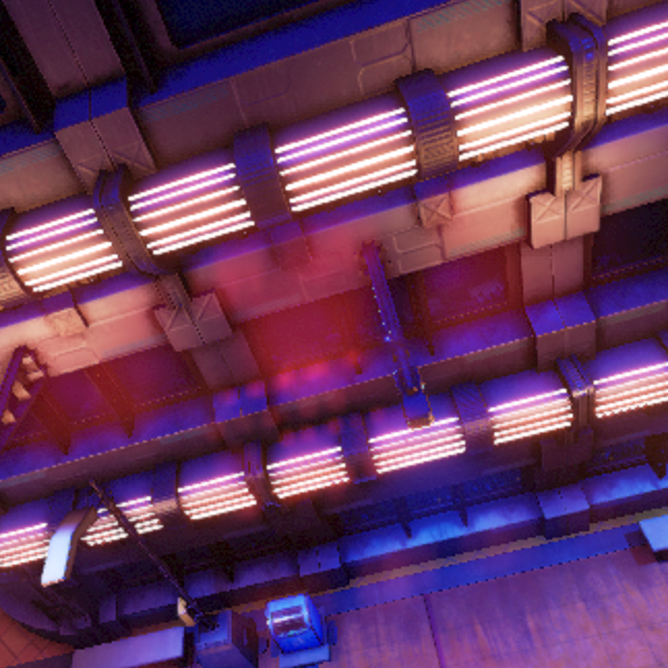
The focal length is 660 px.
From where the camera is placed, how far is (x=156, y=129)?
7.62 meters

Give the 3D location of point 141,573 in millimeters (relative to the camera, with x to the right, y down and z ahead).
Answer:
(-4236, 5290, 13756)

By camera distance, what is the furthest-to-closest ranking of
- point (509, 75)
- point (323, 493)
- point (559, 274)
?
point (323, 493)
point (559, 274)
point (509, 75)

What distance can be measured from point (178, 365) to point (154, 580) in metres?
5.96

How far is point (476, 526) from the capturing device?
1303 centimetres

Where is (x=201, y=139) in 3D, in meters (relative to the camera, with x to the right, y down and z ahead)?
(-1.51, -2.12, 7.75)

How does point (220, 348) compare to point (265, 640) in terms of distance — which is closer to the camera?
point (220, 348)

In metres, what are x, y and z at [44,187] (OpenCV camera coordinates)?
(-3.37, -1.64, 7.83)

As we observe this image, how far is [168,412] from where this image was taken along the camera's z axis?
1065cm

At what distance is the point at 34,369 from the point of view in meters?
9.18

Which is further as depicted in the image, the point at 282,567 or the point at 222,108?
the point at 282,567

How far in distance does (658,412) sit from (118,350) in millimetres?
8770

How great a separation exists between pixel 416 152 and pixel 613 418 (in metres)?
6.59

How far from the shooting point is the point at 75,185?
7.86 m

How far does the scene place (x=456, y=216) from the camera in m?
8.72

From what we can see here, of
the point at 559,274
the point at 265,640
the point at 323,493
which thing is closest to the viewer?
the point at 559,274

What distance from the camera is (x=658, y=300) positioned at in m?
9.97

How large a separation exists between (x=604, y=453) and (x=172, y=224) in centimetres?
976

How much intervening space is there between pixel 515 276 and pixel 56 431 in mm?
7684

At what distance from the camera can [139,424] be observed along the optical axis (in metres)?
10.6

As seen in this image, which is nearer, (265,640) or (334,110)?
(334,110)

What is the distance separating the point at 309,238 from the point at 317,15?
241 centimetres

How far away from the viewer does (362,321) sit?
410 inches
